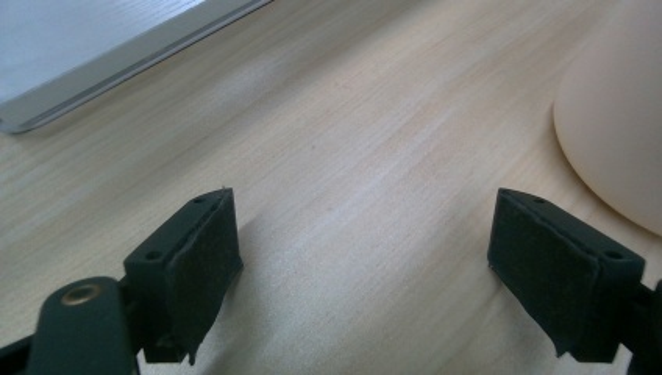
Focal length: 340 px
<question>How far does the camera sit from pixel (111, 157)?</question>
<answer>11.9 cm</answer>
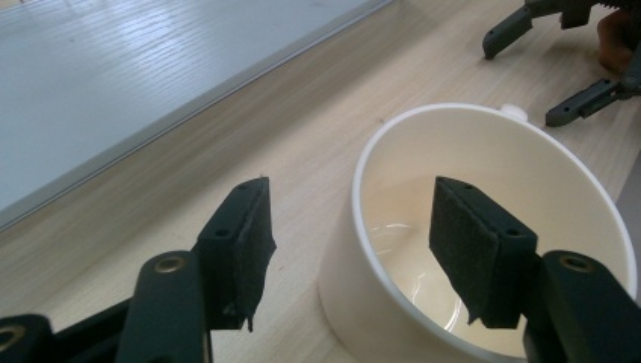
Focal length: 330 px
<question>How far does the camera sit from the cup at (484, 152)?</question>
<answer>12.9 cm</answer>
